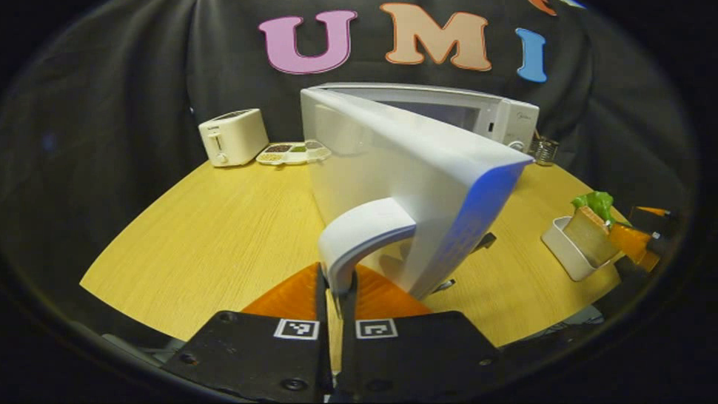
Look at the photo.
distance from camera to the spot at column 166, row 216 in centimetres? 35.4 cm
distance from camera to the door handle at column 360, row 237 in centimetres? 10.3 cm
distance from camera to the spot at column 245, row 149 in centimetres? 54.9 cm
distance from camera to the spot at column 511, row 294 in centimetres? 23.2 cm
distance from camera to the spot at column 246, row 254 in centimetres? 29.7 cm
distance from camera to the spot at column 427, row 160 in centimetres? 8.8 cm
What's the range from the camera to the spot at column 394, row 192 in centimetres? 11.8 cm
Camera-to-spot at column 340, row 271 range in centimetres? 10.5 cm
